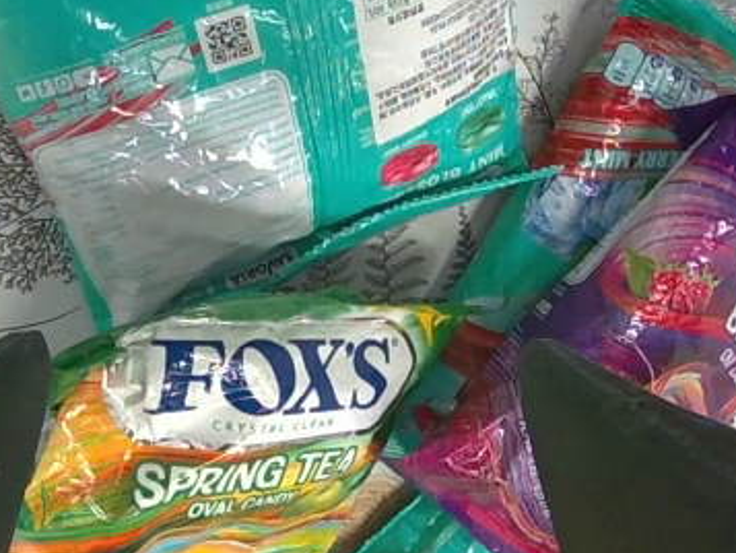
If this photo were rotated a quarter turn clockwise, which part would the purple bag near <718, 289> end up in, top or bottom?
Bottom
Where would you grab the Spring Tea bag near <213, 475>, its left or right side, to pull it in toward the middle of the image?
Right
